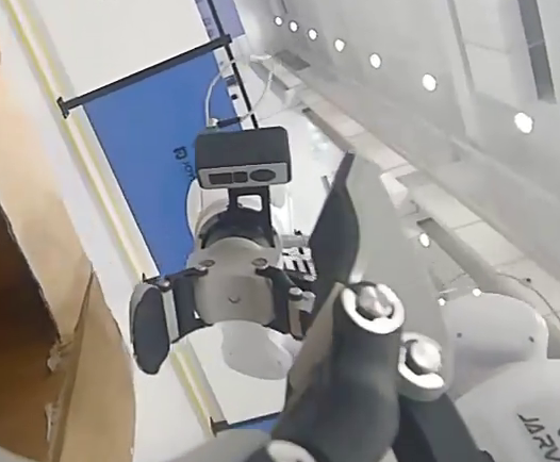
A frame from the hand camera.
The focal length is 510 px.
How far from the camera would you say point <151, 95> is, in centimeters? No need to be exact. 299 cm, roughly.
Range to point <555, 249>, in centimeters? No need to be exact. It's roughly 661 cm from the lens.
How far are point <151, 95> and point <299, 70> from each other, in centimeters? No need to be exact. approx 548 cm
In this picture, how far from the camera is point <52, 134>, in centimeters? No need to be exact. Somewhere near 276 cm.
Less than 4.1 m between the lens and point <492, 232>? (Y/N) N
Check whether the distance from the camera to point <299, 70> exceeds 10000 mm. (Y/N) N
